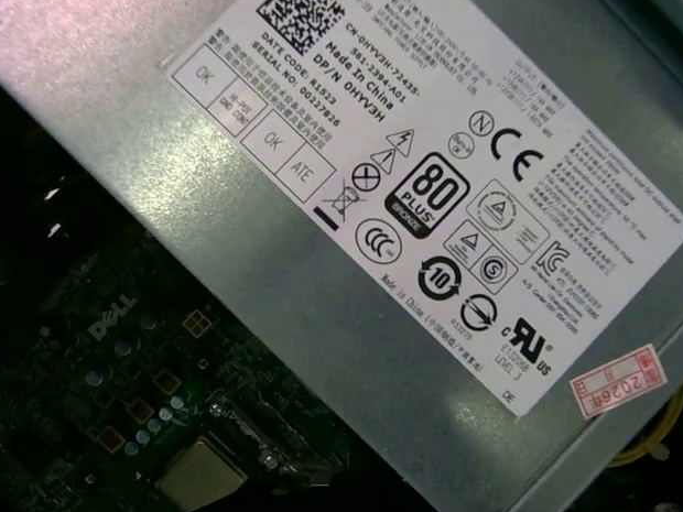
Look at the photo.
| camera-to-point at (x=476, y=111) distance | 69mm |
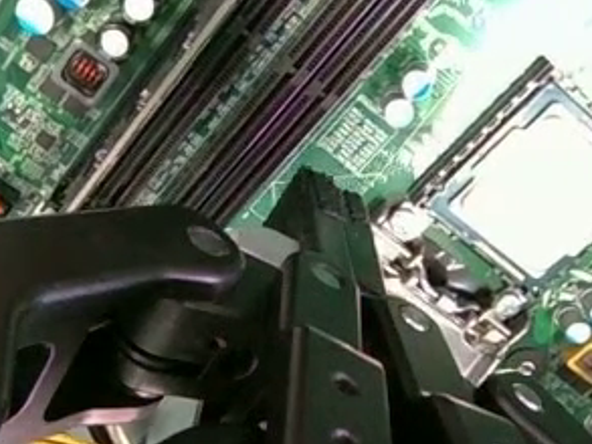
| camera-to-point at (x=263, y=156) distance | 180mm |
